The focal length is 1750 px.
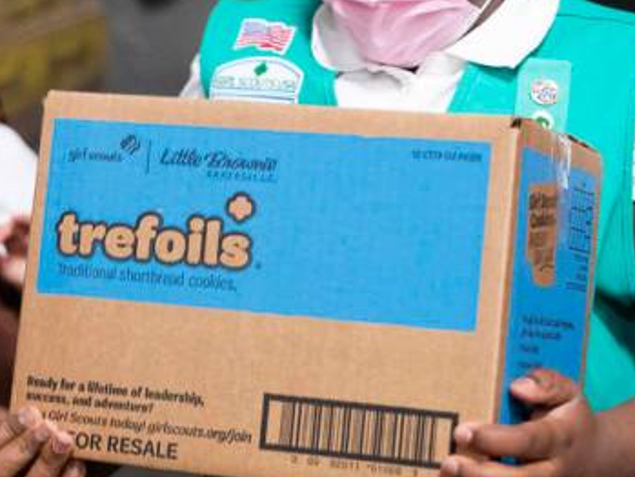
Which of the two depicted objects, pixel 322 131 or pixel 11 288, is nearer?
pixel 322 131

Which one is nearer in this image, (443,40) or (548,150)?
(548,150)

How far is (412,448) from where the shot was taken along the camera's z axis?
3.58ft

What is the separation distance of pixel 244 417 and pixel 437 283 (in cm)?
15

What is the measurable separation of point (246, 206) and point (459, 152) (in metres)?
0.14

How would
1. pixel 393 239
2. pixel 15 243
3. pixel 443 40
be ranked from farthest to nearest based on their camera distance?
pixel 15 243 > pixel 443 40 > pixel 393 239

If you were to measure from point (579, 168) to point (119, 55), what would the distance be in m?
4.70

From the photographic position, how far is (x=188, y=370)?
3.77ft

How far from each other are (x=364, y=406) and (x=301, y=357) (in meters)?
0.05

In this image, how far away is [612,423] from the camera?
44.6 inches

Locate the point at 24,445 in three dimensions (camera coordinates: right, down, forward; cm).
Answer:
(-20, 14, 117)

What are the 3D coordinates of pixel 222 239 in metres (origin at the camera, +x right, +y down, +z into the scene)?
(-0.06, 0.00, 1.15)

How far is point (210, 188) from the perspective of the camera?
3.80ft

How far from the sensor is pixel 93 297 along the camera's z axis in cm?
118

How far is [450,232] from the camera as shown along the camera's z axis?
111 cm

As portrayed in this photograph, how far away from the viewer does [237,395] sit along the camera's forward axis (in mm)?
1137

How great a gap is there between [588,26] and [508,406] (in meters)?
0.34

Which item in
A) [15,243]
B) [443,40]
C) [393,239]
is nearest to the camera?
[393,239]

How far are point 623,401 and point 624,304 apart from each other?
7cm

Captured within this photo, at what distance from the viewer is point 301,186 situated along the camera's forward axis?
3.75ft

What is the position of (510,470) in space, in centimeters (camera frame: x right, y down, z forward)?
(11, 14, 106)

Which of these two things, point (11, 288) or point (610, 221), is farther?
point (11, 288)

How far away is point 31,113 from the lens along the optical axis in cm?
474
